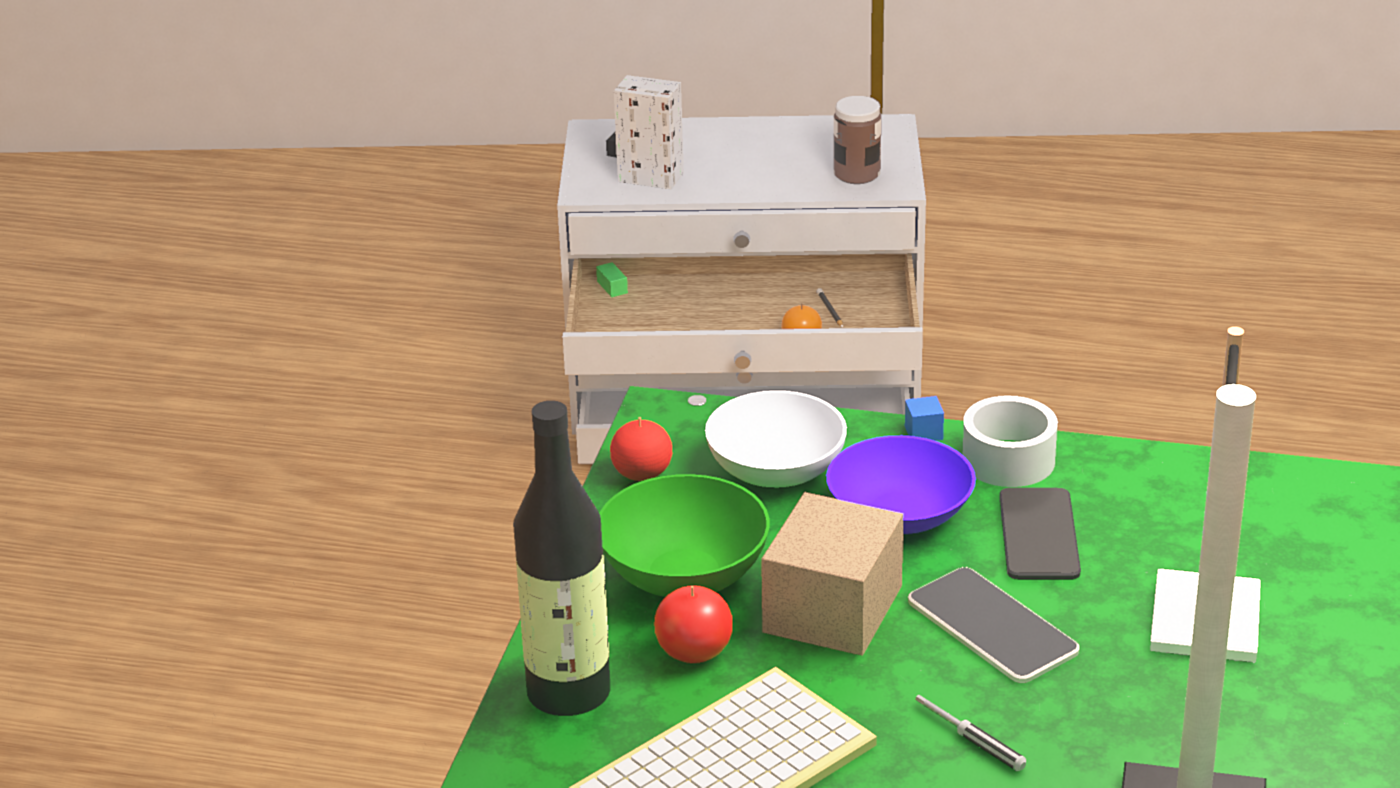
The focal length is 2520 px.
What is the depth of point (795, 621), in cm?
231.1
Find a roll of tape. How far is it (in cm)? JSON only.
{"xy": [1015, 426], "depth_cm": 258.2}
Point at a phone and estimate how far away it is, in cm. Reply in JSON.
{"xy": [994, 625], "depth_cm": 232.1}
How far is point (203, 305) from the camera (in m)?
4.694
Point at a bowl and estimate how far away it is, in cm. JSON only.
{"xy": [683, 532], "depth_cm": 245.2}
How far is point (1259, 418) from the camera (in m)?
4.285
